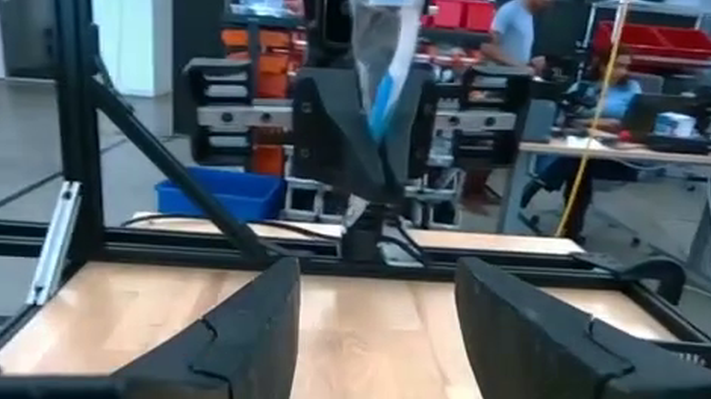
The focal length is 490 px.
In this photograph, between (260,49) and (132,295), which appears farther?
(260,49)

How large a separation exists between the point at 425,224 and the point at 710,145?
4.666 ft

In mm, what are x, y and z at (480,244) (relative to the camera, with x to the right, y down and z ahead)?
(200, 72, 802)

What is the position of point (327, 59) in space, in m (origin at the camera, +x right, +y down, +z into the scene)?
(-0.017, -0.081, 0.281)

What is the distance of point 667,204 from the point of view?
3.715 meters

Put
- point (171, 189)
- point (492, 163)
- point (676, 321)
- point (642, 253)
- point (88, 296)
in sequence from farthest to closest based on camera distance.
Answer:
point (642, 253)
point (171, 189)
point (676, 321)
point (88, 296)
point (492, 163)

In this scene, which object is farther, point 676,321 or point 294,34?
point 294,34

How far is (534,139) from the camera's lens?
2.226m

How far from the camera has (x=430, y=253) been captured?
2.306 ft

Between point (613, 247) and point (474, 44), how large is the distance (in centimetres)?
173.0

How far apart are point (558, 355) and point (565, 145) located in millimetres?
2342

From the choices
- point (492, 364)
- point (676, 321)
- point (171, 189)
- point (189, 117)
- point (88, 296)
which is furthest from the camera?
point (171, 189)

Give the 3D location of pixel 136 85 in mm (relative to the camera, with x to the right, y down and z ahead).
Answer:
(-2041, -1065, 4415)

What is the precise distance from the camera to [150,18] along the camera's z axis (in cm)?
425.7

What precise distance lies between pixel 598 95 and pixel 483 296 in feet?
9.653

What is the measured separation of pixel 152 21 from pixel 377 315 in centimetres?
448.8

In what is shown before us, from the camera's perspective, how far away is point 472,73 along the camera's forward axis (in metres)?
0.258

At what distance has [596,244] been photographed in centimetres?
316.9

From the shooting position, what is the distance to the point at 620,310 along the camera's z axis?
0.642 m

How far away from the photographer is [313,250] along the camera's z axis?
68.5 centimetres

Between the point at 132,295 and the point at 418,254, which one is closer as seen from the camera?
the point at 132,295

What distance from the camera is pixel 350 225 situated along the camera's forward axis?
2.136 feet

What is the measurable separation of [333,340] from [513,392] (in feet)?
1.481
